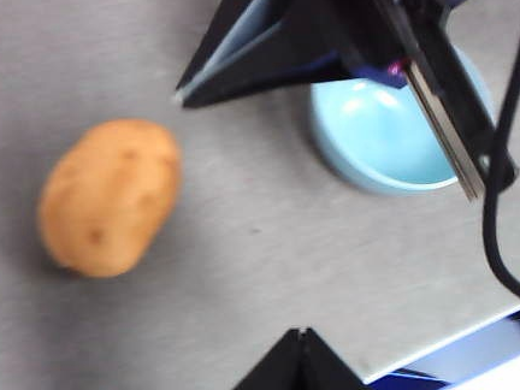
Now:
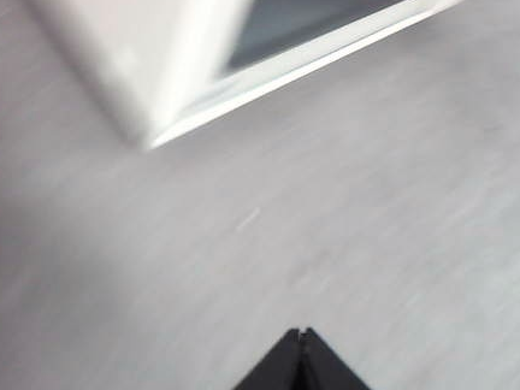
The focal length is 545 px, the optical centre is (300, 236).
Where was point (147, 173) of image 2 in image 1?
out of view
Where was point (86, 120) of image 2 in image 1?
out of view
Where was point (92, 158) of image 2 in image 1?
out of view
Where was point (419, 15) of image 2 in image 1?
out of view
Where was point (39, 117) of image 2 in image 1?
out of view
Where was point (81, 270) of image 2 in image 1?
out of view
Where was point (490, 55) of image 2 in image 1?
out of view
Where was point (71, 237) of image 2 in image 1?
out of view
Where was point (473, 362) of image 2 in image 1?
out of view
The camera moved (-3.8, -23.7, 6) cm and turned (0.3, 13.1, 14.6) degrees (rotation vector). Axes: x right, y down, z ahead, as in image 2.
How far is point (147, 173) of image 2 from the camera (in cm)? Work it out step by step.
In image 1: out of view, so can't triangulate
Depth ≈ 39.0 cm
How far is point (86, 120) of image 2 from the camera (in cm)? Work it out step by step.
In image 1: out of view, so can't triangulate
Depth ≈ 38.8 cm
